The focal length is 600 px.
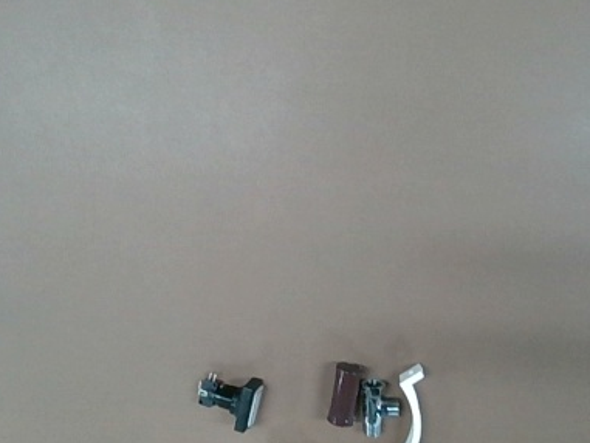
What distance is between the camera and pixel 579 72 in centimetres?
57.0

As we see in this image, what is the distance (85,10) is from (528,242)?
19.08 inches

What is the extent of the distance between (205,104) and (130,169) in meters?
0.10

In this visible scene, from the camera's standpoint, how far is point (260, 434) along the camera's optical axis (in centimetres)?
63.0

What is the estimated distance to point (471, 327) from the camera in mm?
601

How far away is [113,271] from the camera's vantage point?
0.62m

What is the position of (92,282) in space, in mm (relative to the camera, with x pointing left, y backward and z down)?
(209, -626, 64)

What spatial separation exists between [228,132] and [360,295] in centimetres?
20.8

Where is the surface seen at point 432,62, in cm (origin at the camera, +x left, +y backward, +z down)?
(-13.1, -57.9, -14.9)

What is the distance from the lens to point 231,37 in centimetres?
59.1

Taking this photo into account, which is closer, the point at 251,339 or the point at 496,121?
the point at 496,121

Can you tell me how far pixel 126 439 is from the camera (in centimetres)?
64.1

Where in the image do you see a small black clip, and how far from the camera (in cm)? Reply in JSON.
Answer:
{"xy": [233, 400], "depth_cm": 61.1}

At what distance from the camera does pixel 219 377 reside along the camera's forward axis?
2.054ft

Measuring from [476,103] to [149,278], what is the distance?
368 millimetres

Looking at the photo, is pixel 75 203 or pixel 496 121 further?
pixel 75 203

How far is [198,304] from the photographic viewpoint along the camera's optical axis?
62.0cm
